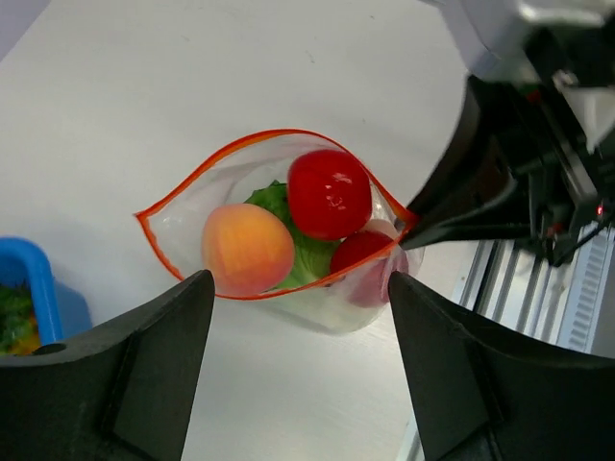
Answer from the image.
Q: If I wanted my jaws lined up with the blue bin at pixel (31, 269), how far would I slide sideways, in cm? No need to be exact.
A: The left-right offset of the blue bin at pixel (31, 269) with respect to the end effector is 25 centimetres to the left.
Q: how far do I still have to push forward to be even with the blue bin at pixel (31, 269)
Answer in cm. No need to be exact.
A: Moving straight along its axis, the tool tip reaches the level of the blue bin at pixel (31, 269) after 11 centimetres.
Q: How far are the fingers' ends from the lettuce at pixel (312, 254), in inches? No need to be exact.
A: The lettuce at pixel (312, 254) lies roughly 7 inches from the fingertips.
